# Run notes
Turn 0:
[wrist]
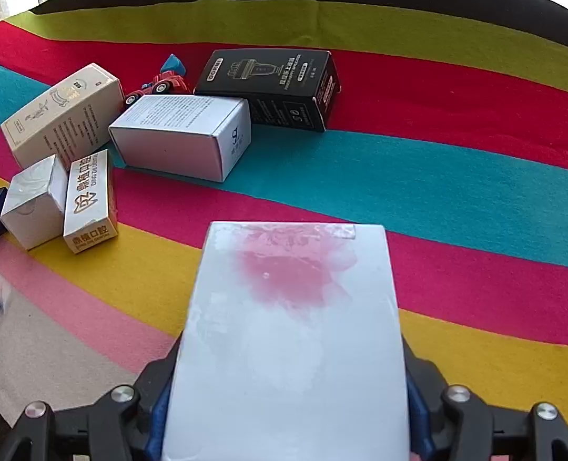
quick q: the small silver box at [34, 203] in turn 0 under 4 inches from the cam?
No.
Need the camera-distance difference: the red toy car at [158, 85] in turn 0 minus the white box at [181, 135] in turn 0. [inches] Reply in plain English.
By about 1.5 inches.
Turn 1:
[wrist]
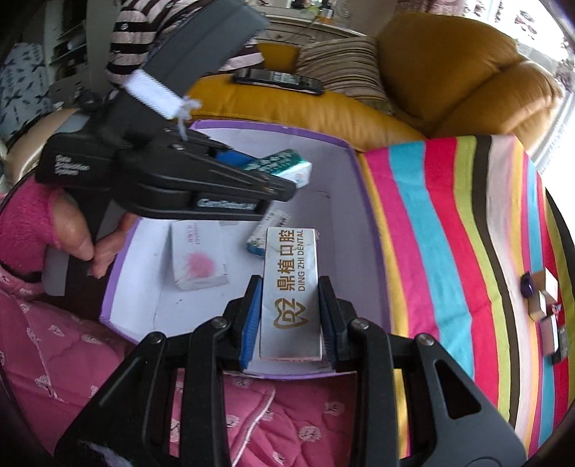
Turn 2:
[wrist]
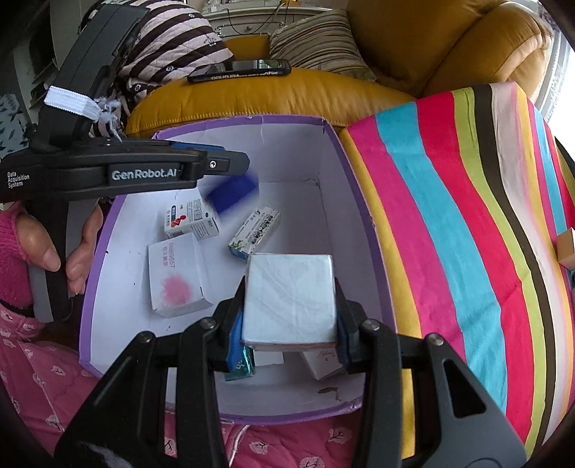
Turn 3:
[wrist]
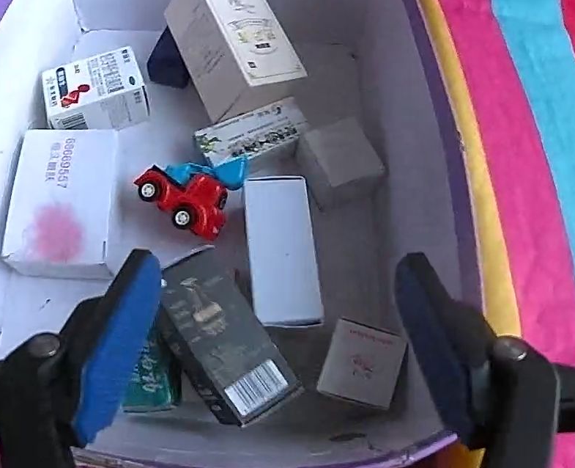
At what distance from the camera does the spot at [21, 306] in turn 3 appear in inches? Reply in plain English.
Its depth is about 9.8 inches.
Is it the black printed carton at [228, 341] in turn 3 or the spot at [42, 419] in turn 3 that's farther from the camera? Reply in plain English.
I think the black printed carton at [228, 341] in turn 3.
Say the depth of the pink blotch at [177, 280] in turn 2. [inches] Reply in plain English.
Somewhere near 8.8 inches.
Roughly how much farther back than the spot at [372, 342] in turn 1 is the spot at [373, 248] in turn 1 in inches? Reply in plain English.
My estimate is 5.6 inches.
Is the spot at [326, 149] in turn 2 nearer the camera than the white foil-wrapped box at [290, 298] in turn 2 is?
No.
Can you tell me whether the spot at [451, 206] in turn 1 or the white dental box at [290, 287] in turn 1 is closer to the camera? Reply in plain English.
The white dental box at [290, 287] in turn 1.
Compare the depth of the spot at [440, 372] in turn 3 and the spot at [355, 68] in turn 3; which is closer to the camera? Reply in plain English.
The spot at [440, 372] in turn 3 is nearer.
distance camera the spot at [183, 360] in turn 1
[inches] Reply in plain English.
It's roughly 2.4 inches from the lens.
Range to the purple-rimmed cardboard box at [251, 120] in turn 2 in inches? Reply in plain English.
It's 10.5 inches away.
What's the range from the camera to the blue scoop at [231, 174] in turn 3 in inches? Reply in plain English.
The camera is 10.7 inches from the blue scoop at [231, 174] in turn 3.
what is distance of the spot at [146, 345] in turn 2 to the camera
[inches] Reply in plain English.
The depth is 2.4 inches.
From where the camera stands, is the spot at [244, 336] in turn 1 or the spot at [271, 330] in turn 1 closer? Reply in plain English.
The spot at [244, 336] in turn 1 is nearer.
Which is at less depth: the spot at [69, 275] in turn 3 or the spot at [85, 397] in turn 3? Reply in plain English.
The spot at [85, 397] in turn 3 is nearer.
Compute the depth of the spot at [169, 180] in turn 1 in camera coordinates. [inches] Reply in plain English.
Approximately 2.5 inches.
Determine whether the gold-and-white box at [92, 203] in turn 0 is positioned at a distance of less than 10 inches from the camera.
Yes.
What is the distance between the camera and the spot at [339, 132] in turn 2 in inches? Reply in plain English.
It's 11.0 inches away.
